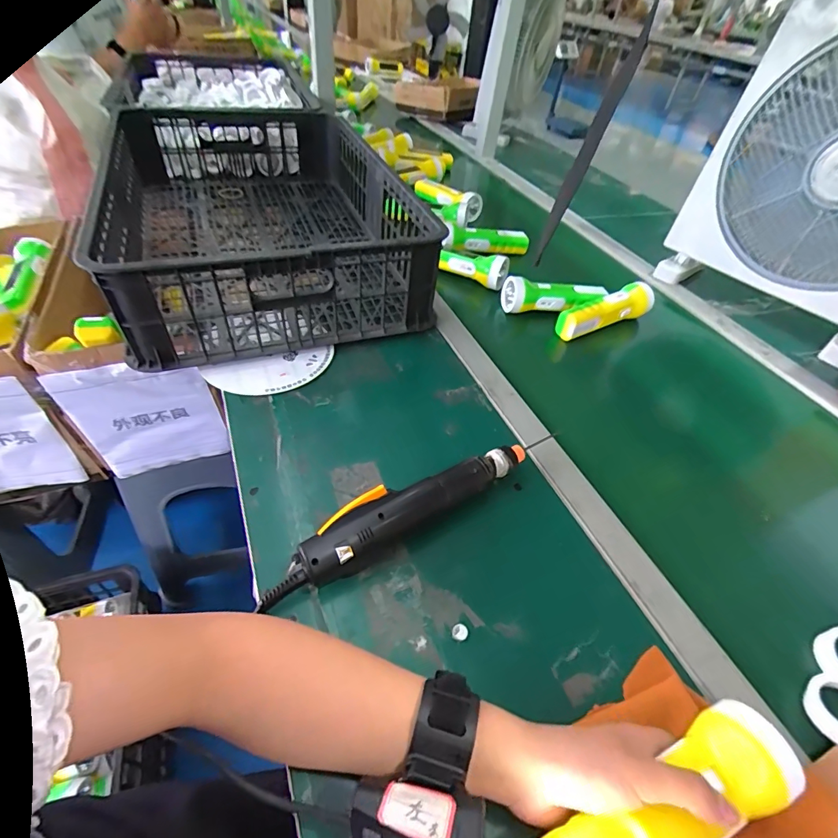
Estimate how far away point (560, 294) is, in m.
0.685
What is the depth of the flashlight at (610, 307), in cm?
69.9
